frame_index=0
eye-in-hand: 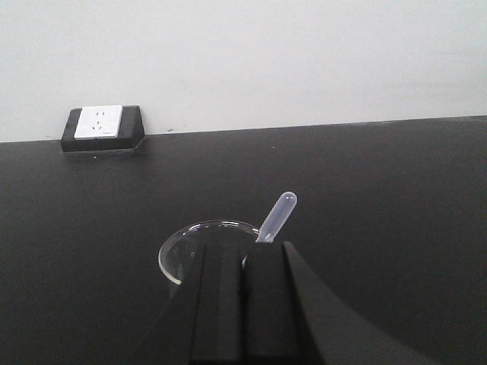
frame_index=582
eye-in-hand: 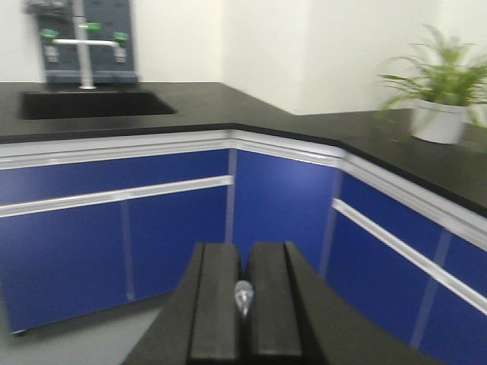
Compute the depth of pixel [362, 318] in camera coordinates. roughly 0.077 m
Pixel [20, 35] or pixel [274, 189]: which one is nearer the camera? pixel [274, 189]
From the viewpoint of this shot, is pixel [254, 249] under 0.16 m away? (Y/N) Y
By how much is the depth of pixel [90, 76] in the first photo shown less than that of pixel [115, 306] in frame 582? 0.628 m
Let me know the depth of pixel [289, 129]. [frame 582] roughly 1.266 m
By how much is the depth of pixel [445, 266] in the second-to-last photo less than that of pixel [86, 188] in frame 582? 0.784 m
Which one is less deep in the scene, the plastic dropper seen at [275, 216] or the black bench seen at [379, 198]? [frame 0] the plastic dropper
